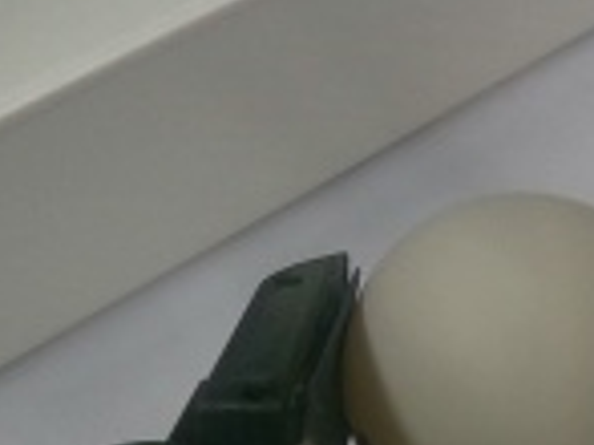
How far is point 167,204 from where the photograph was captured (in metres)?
0.239

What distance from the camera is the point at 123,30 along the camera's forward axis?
31.3cm

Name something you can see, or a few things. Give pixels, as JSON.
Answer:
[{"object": "cream-white ball", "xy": [519, 370]}]

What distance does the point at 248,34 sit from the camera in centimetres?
20.7

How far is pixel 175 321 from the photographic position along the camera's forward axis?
26.4 centimetres

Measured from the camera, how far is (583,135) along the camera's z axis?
28.3cm

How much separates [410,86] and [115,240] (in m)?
0.095

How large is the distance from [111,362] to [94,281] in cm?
2.6

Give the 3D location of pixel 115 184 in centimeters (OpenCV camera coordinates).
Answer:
(-4.3, -0.9, 22.2)

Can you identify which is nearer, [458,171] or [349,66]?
[349,66]

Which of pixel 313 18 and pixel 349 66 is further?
pixel 349 66

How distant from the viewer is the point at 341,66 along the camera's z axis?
9.26 inches

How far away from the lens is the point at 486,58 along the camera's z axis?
273 millimetres

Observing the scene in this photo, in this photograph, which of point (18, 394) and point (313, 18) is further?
point (18, 394)

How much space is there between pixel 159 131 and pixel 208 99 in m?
0.014

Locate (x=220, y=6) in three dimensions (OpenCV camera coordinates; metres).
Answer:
(-0.015, -0.046, 0.196)

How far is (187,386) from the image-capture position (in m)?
0.252

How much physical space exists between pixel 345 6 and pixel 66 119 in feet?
0.232
